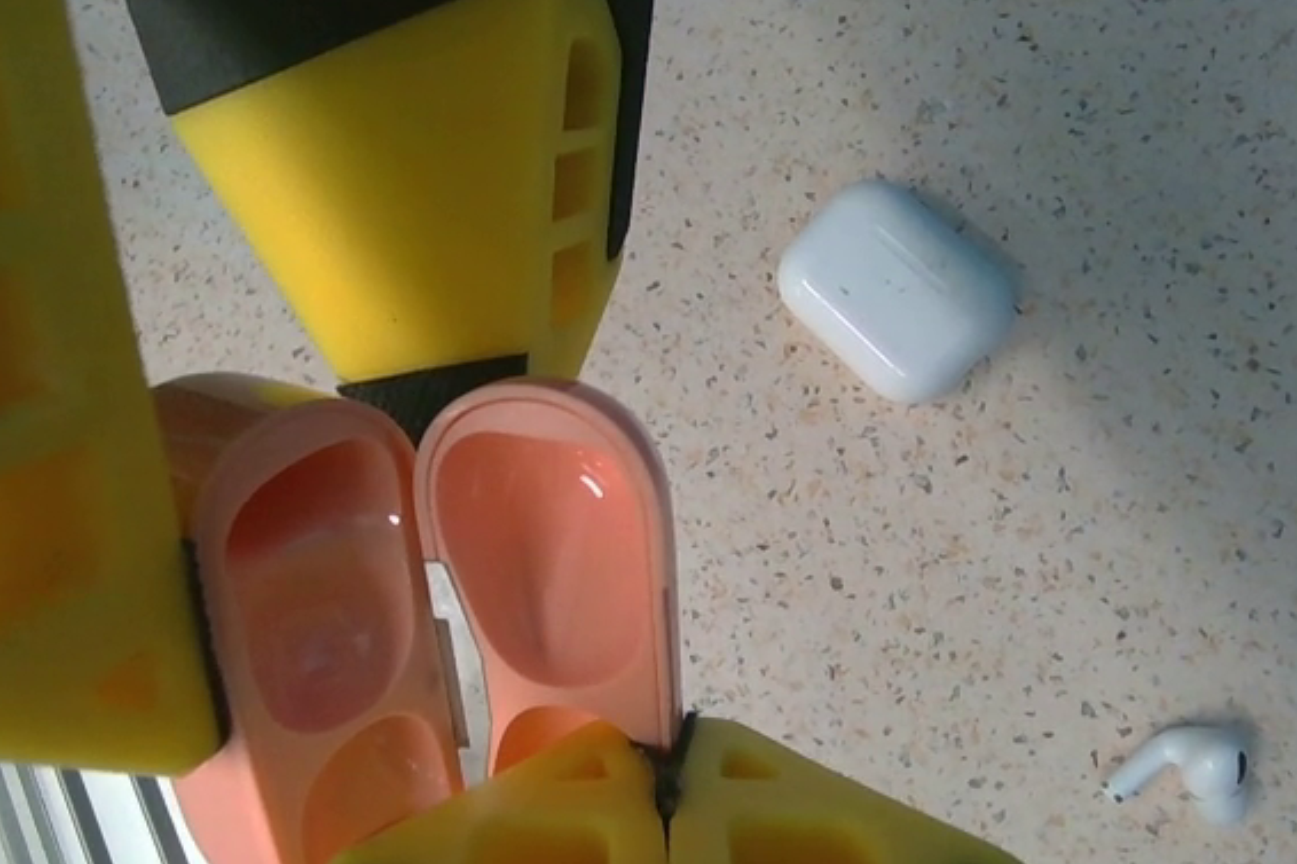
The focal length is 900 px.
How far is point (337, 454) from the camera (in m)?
0.075
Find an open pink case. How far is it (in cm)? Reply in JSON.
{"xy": [551, 544], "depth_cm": 7.9}
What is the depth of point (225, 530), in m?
0.066
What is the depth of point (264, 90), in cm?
9.9
